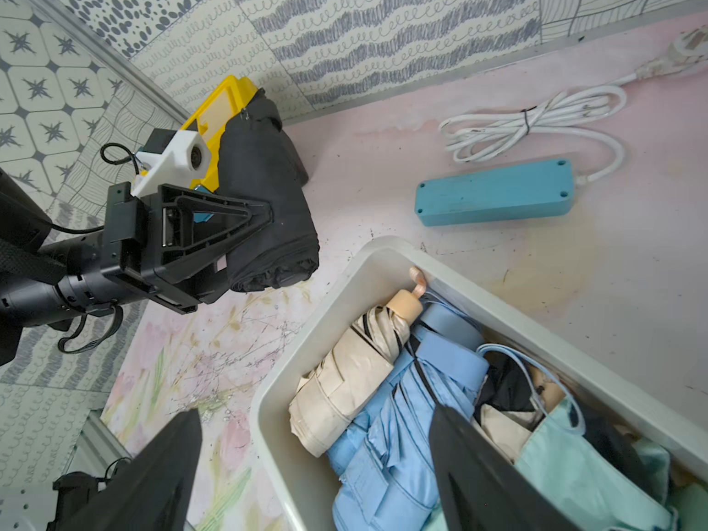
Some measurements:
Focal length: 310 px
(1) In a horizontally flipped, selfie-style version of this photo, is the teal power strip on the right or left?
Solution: left
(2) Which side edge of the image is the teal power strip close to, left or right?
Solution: right
